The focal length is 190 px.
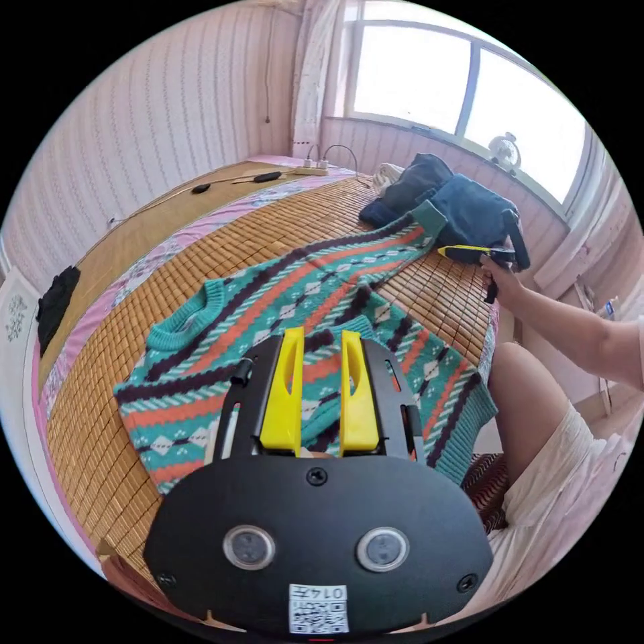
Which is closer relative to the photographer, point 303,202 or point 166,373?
point 166,373

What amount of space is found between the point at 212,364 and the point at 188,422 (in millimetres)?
100

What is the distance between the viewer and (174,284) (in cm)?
38.0

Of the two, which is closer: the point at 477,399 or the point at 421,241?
the point at 477,399

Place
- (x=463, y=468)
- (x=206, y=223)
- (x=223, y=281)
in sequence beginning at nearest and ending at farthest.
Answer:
(x=463, y=468) → (x=223, y=281) → (x=206, y=223)

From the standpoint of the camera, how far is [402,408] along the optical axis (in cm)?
7.5

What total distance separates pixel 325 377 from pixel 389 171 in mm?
779

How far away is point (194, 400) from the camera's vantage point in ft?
0.762

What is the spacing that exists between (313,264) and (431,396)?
343mm

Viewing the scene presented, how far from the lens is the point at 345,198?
0.648 meters

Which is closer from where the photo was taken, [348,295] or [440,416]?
[440,416]

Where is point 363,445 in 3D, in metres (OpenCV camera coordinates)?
(0.014, 0.043, 0.060)

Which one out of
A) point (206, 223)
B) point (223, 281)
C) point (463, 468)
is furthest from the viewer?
point (206, 223)

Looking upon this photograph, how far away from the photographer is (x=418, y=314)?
14.30 inches

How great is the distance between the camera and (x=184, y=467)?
6.87 inches

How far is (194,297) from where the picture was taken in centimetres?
34.0

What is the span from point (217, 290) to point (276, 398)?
349mm

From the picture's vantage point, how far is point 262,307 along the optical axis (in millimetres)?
342

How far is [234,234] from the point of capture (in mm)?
487

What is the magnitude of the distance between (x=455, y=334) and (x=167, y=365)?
569 millimetres

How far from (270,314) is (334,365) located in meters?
0.152

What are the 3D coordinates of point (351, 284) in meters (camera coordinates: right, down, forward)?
(0.054, -0.084, 0.359)

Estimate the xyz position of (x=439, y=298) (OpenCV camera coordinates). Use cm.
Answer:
(27.2, -7.1, 39.5)
